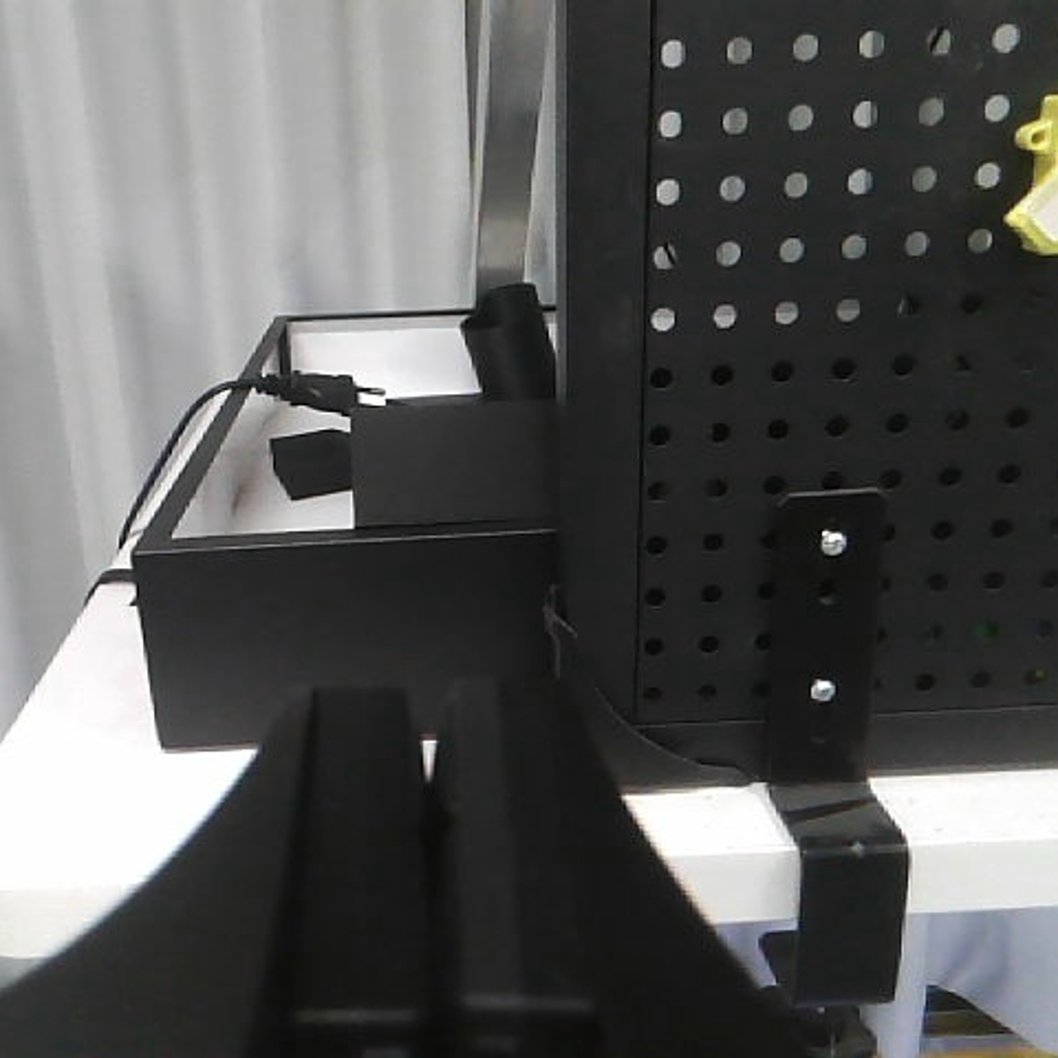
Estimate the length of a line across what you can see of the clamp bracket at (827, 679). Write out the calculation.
True size ≈ 14.7 cm
Edges: (815, 495), (849, 1005)
Apparent size = √((849 - 815)² + (1005 - 495)²) = 511 px
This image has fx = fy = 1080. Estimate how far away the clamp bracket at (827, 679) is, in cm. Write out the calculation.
Depth = focal length · true size / apparent size = 1080 · 14.7 / 511 = 31.1 cm
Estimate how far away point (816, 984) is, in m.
0.31
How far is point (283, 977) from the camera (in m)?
0.07
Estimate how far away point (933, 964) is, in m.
1.28
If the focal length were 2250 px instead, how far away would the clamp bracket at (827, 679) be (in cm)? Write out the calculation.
Depth = focal length · true size / apparent size = 2250 · 14.7 / 511 = 64.7 cm
